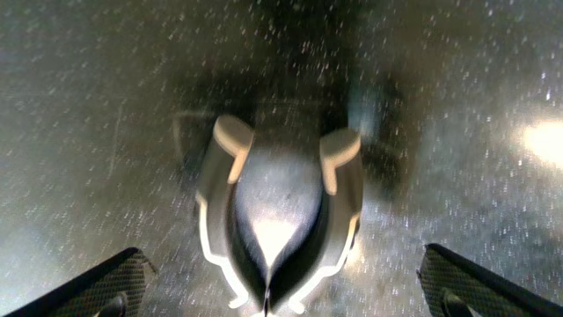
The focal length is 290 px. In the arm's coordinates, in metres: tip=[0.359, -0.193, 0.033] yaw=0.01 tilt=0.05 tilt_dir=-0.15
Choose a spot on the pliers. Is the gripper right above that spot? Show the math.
Pliers: at (211, 207)
Where the gripper would land: (276, 221)
Gap right in the picture: about -0.023 m
Gap up in the picture: about 0.014 m
Picture right, in the arm's axes = (cos(yaw), sin(yaw)) = (cos(0.01), sin(0.01)) = (1.000, 0.010)
Picture up, in the arm's axes = (-sin(yaw), cos(yaw)) = (-0.010, 1.000)
Move = gap right * picture right + gap up * picture up = -0.023 * (1.000, 0.010) + 0.014 * (-0.010, 1.000) = (-0.023, 0.014) m
Goal = tip + move = (0.359, -0.193) + (-0.023, 0.014) = (0.336, -0.179) m
Distance to move = sqrt((-0.023)^2 + 0.014^2) = 0.027 m
Lined up (within 0.02 m)? 0.027 >= 0.02, so no
